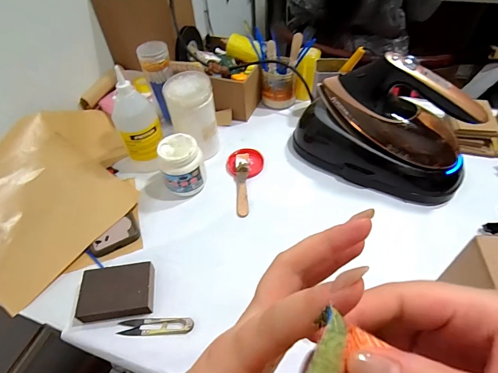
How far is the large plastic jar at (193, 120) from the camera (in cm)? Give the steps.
Opposite edges: (183, 71), (205, 160)
Actual size ≈ 17.6 cm
Size in pixels = sqrt((205 - 183)^2 + (160 - 71)^2) = 92 px
Focal length ≈ 320 px
Distance = focal length * actual size / size in pixels = 320 * 17.6 / 92 = 61.2 cm
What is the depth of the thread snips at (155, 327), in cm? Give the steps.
Opposite edges: (119, 325), (194, 322)
Actual size ≈ 10.3 cm
Size in pixels = sqrt((194 - 119)^2 + (325 - 322)^2) = 75 px
Distance = focal length * actual size / size in pixels = 320 * 10.3 / 75 = 43.9 cm
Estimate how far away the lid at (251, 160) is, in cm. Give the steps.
Opposite edges: (226, 163), (263, 163)
Actual size ≈ 7.4 cm
Size in pixels = 263 - 226 = 37 px
Distance = focal length * actual size / size in pixels = 320 * 7.4 / 37 = 64.0 cm
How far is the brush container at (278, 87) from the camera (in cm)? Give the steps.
Opposite edges: (276, 72), (276, 110)
Actual size ≈ 8.7 cm
Size in pixels = 110 - 72 = 38 px
Distance = focal length * actual size / size in pixels = 320 * 8.7 / 38 = 73.3 cm
